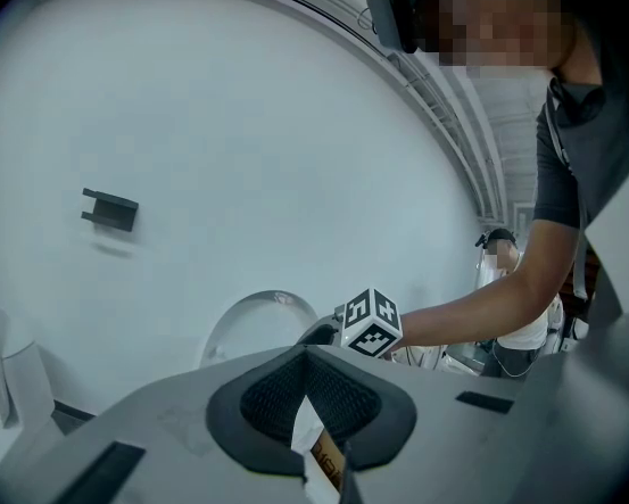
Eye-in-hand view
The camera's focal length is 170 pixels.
**distance from camera to point (265,205)? Measure in centimeters. A rough figure will do. Number only.**
59

**Using depth, how far is point (228,238) from point (355,131)? Measure in centimeters. A rough figure will do. Number only.**
82

**If I'm looking through this camera, how far away is point (228,238)? Measure in centimeters. A rough figure will do. Number only.**
53

